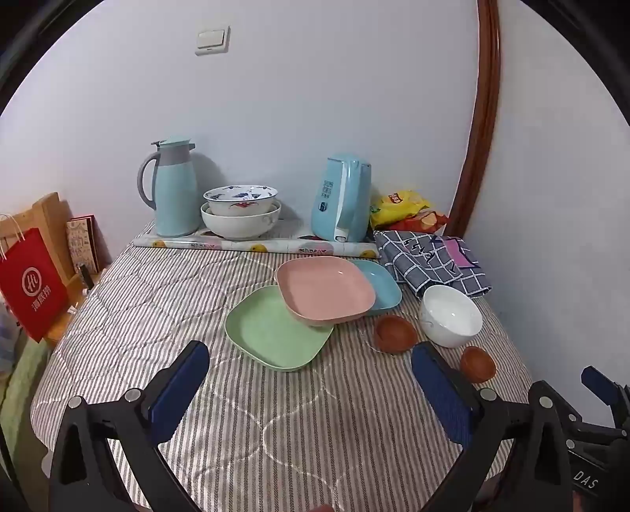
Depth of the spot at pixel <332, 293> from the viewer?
Its depth is about 15.3 inches.

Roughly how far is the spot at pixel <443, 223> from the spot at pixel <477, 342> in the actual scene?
I get 13.4 inches.

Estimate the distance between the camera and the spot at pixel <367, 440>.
That's 9.2 inches.

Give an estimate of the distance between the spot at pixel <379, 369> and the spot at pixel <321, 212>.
~14.8 inches

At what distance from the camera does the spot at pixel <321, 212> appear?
The spot at pixel <321, 212> sits about 22.0 inches away.

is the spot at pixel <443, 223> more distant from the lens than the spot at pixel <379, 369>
yes

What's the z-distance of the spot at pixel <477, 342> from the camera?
14.5 inches or so.

